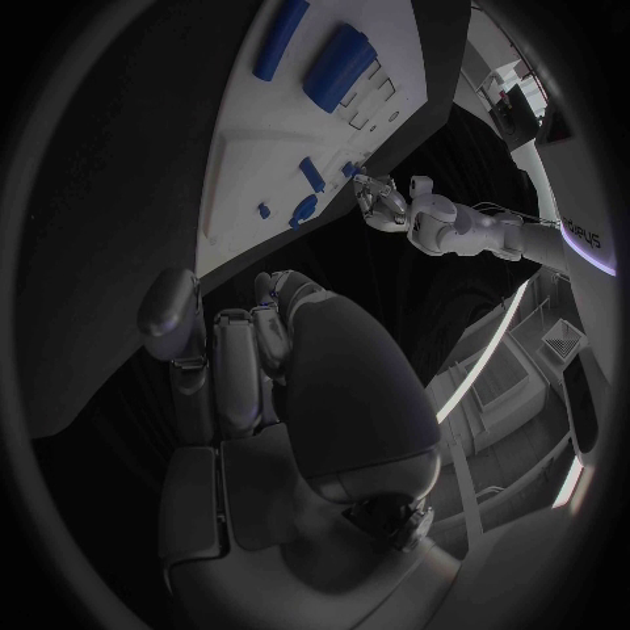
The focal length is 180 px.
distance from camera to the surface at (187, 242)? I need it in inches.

It's about 7.2 in away.

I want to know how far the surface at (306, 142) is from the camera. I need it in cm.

Roughly 16.2 cm.

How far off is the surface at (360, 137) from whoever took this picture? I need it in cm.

Around 22.8 cm.

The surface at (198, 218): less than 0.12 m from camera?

no

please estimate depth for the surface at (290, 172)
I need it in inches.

That's 7.6 in.

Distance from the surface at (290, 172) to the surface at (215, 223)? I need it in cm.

Straight line: 10.3 cm.

